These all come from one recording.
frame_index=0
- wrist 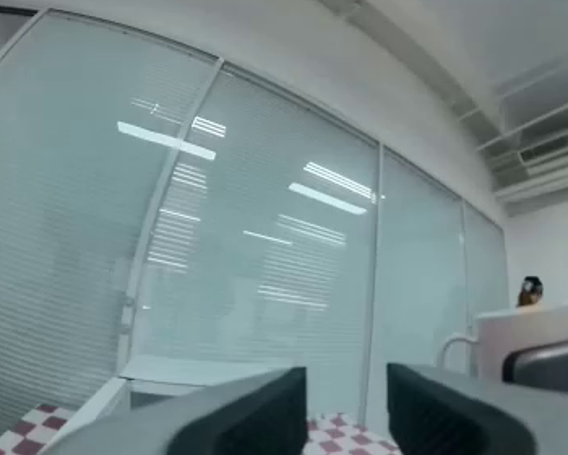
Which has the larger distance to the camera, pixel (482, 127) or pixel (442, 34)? Pixel (482, 127)
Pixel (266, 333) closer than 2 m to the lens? Yes
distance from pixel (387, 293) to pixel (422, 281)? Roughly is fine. 0.4 m
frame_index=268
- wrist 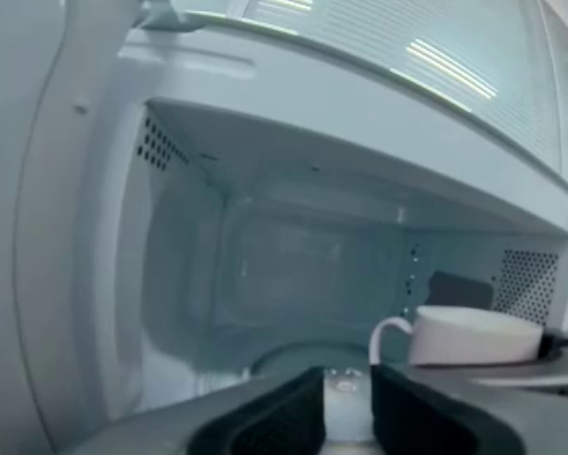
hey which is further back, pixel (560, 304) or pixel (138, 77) Pixel (560, 304)
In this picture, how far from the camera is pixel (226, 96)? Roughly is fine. 0.1 m
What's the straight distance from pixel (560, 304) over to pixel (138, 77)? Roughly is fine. 0.4 m
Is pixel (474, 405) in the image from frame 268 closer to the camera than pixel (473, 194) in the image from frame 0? Yes
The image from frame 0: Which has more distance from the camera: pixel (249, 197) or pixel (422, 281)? Pixel (422, 281)
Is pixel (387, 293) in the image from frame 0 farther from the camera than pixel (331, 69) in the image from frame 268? Yes
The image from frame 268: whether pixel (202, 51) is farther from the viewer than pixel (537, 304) No
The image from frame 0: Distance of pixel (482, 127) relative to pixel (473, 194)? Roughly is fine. 1.1 m
